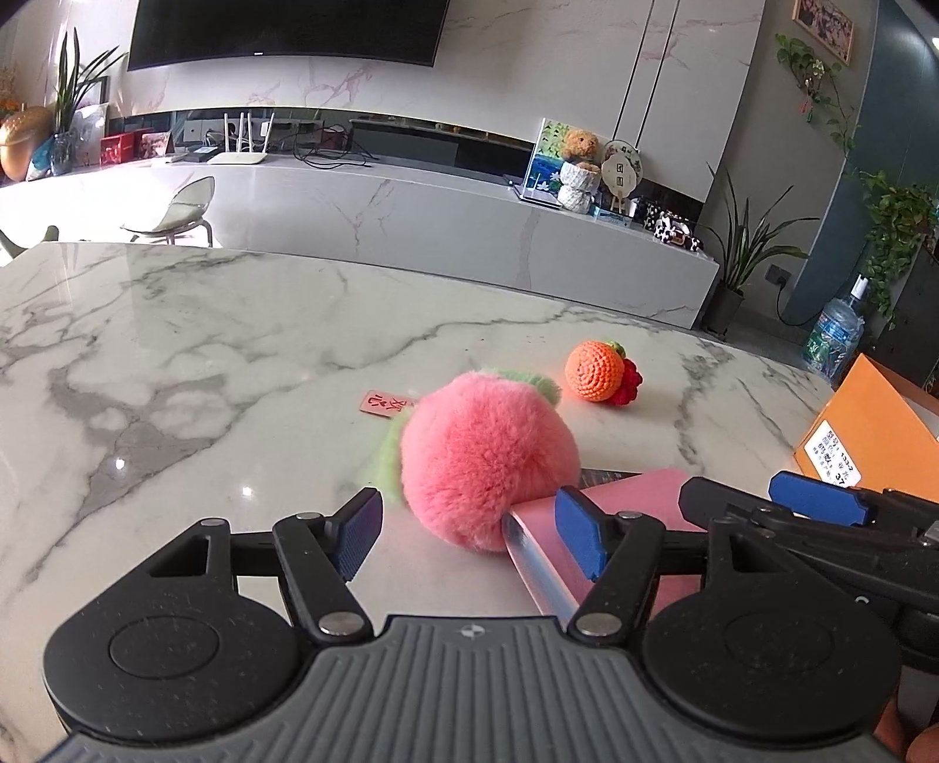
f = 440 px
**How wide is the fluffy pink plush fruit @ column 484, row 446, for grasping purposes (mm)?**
76 mm

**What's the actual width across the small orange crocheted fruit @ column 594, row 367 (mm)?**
42 mm

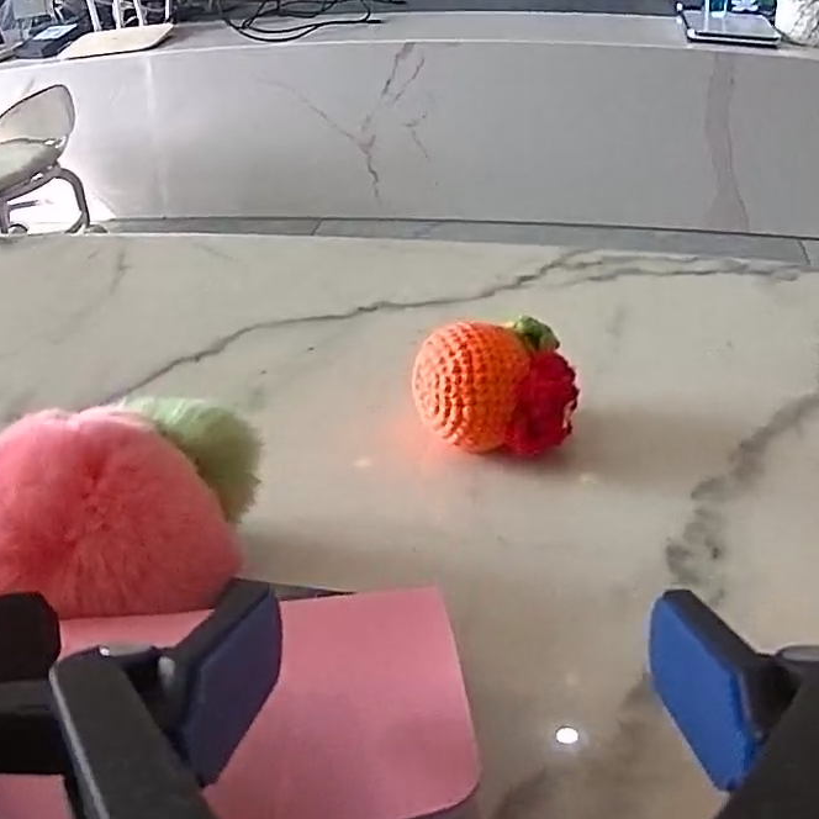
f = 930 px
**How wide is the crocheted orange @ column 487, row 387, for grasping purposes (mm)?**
54 mm

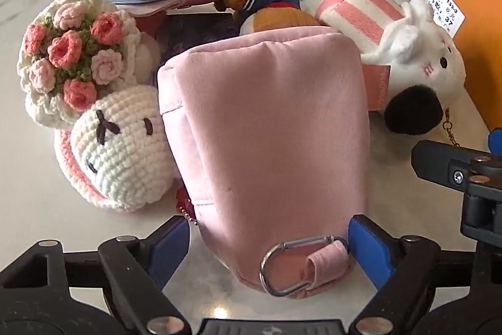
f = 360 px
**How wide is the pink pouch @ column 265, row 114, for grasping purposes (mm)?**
80 mm

